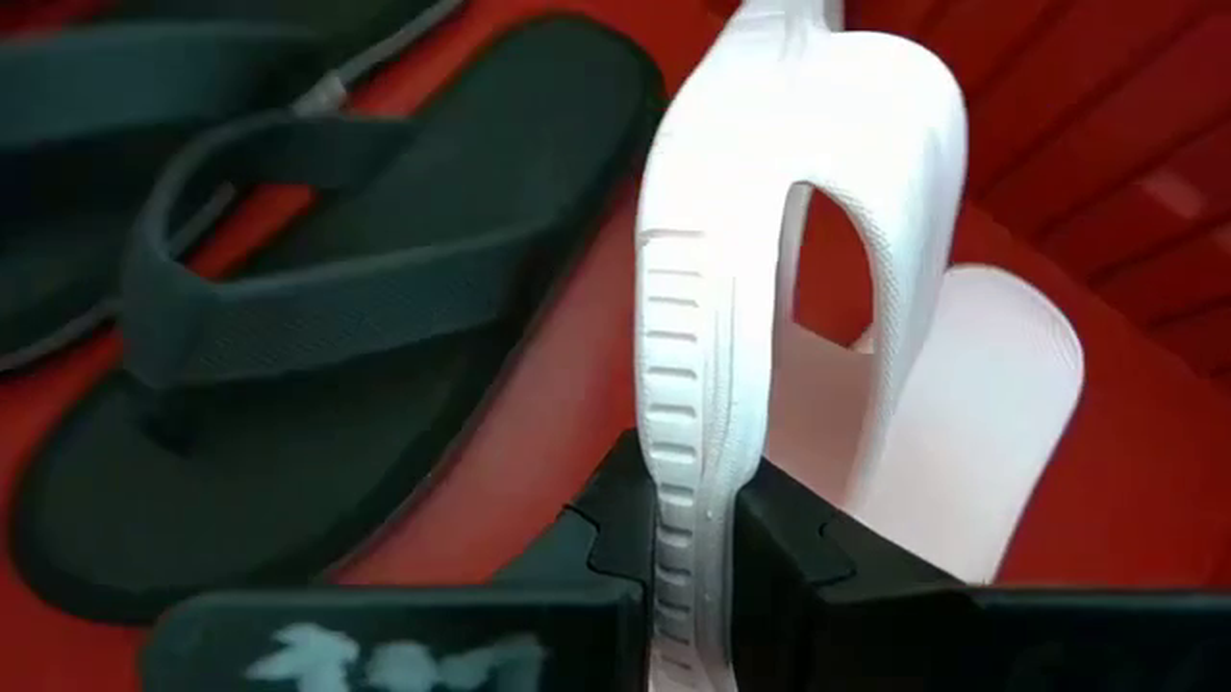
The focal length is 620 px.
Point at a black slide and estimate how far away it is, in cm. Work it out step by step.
Pixel: (251, 444)
Edge pixels: (105, 620), (466, 68)
Span in the image = √((466 − 105)² + (620 − 68)²) = 660 px
Actual span ≈ 23.0 cm
Depth = focal length × actual span ÷ span in the image = 620 × 23.0 ÷ 660 = 21.6 cm
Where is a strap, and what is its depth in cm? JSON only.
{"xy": [108, 77], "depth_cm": 19.5}
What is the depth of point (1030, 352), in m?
0.23
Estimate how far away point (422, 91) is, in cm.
27.5
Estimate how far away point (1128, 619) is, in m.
0.03
